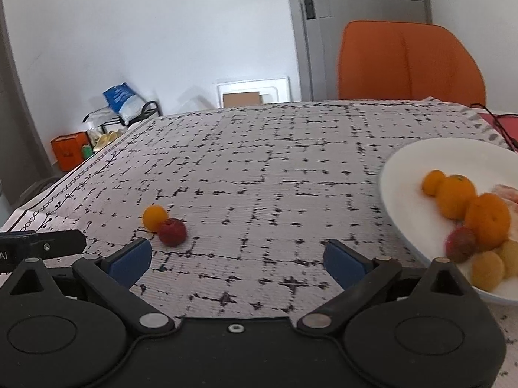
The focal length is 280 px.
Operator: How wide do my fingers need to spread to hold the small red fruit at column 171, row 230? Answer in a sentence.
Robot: The width across the small red fruit at column 171, row 230 works out to 1.0in.
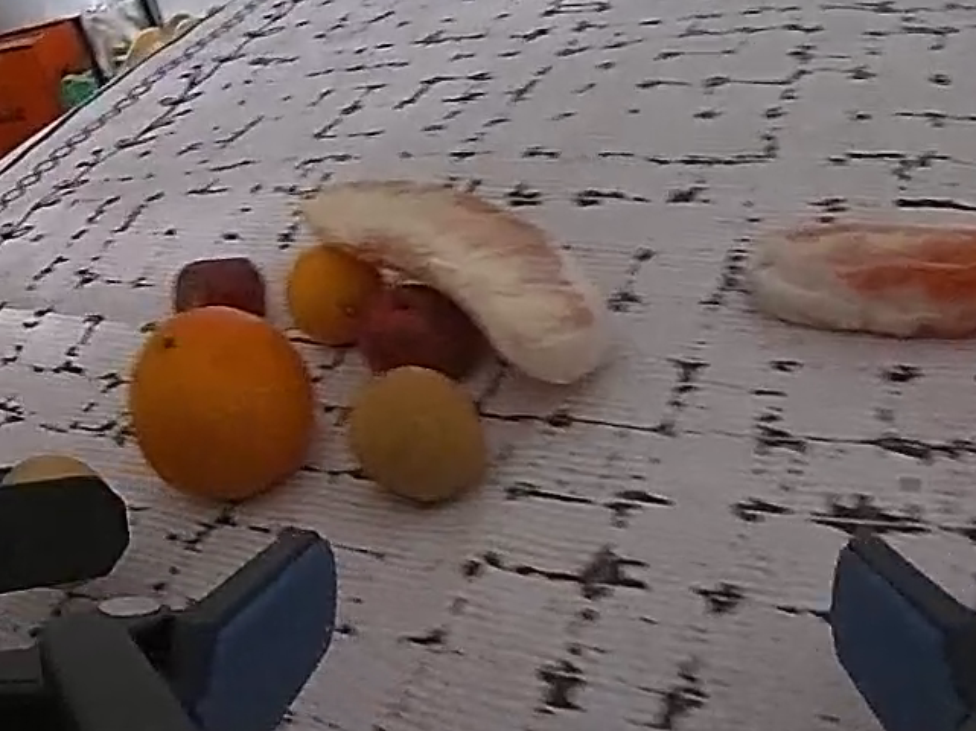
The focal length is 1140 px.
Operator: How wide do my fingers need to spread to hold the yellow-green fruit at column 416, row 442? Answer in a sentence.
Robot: The width across the yellow-green fruit at column 416, row 442 works out to 1.0in.
